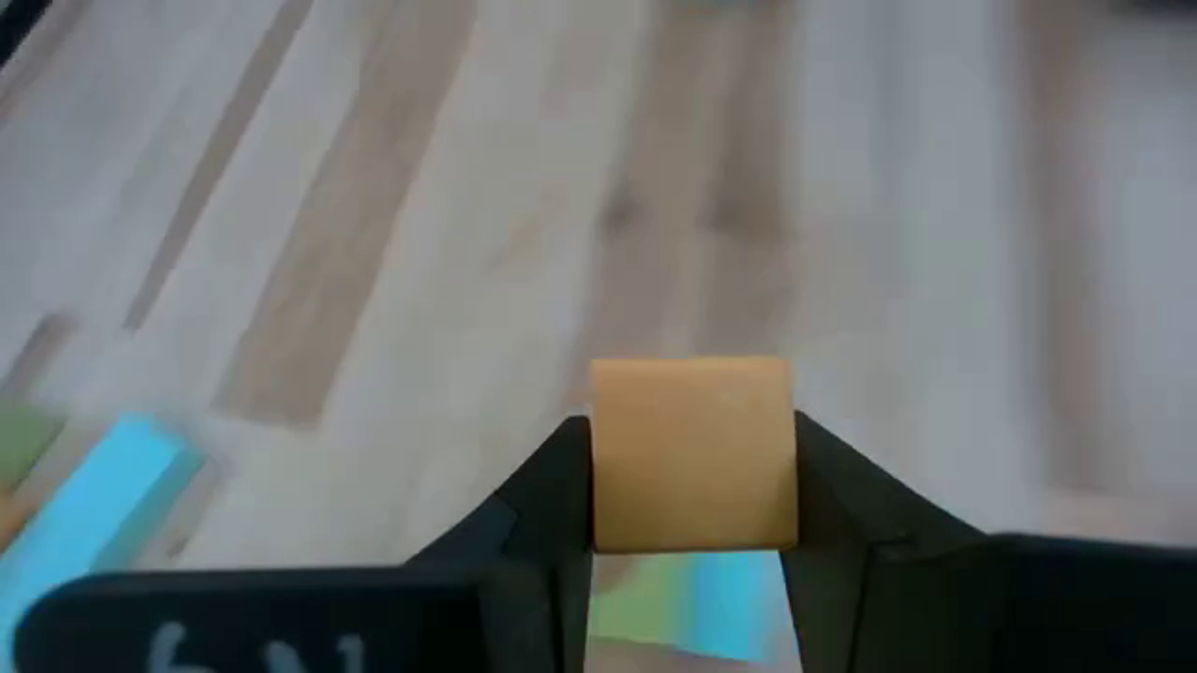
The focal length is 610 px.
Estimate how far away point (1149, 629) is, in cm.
3.7
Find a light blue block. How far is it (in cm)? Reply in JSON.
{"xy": [85, 535], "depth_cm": 20.6}
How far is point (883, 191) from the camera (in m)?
0.267
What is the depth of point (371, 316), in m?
0.251
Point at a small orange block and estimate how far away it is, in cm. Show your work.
Pixel: (692, 417)
Edges: (691, 359), (696, 550)
Apparent size = √((696 − 691)² + (550 − 359)²) = 191 px
True size ≈ 2.9 cm
Distance from the camera = focal length × true size ÷ apparent size = 610 × 2.9 ÷ 191 = 9.3 cm
